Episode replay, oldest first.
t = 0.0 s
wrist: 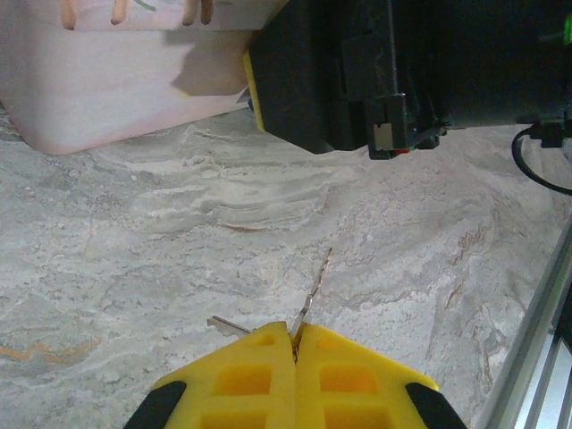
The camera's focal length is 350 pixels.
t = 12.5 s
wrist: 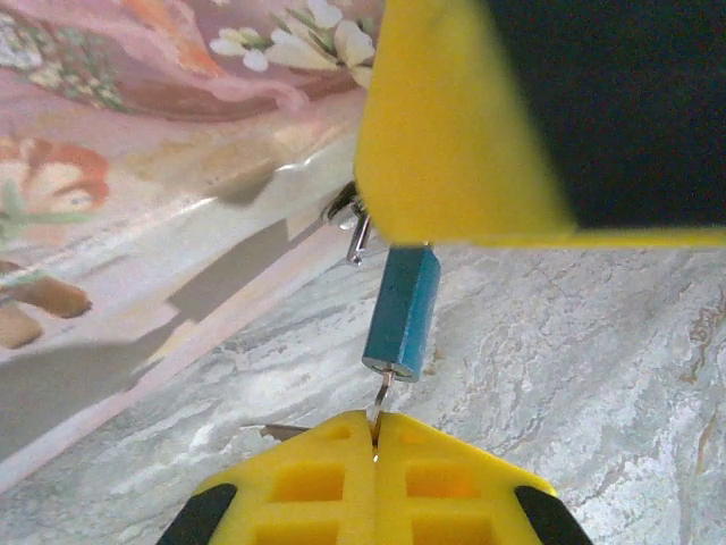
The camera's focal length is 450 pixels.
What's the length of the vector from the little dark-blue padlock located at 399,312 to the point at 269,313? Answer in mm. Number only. 78
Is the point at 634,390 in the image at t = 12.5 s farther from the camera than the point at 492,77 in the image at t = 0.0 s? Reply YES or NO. YES.
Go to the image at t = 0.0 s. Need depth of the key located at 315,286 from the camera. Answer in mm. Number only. 194
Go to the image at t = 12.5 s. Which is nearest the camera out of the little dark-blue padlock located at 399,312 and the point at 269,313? little dark-blue padlock located at 399,312
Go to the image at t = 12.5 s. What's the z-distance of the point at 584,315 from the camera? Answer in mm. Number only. 200
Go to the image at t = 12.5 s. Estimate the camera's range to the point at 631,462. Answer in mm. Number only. 171
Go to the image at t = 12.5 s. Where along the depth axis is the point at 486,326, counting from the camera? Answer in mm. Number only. 180
